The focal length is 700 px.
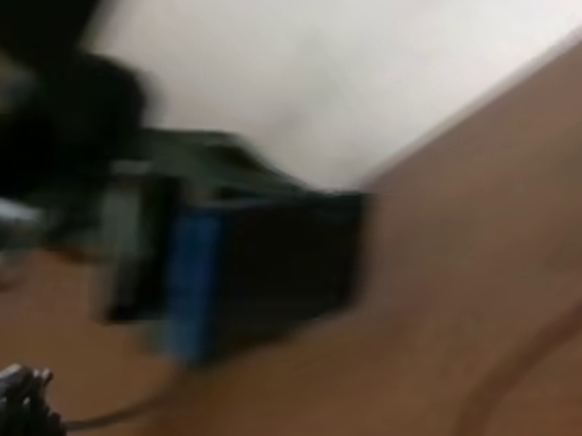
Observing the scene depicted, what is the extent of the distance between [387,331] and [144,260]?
0.252m

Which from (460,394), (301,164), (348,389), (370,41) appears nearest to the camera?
(460,394)

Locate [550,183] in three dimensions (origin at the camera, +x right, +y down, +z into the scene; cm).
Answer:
(19.1, -2.5, 49.1)

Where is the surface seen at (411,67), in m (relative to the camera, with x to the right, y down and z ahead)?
(0.129, -0.161, 0.728)

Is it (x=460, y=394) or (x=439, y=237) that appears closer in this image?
(x=460, y=394)

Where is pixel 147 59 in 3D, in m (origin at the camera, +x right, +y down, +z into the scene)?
(-0.180, -0.203, 0.905)

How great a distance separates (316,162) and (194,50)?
0.205m

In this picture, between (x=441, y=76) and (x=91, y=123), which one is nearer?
(x=91, y=123)

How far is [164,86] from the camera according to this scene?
0.932 m

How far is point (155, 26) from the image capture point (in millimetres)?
858

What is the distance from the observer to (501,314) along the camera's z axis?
1.454 feet

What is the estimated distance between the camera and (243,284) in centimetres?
30.2

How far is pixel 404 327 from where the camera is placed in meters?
0.547

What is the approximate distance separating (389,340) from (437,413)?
12.0 centimetres

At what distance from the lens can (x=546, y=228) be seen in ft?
1.505

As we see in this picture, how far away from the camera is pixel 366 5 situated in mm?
696

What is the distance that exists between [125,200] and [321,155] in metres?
0.536

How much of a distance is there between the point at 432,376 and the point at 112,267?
22.1cm

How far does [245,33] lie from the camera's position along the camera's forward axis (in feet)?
2.624

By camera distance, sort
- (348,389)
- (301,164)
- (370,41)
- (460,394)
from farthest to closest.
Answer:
(301,164)
(370,41)
(348,389)
(460,394)

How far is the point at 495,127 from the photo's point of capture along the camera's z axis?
0.637m

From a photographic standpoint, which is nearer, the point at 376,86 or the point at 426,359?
the point at 426,359

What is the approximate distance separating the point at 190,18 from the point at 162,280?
51.5 cm
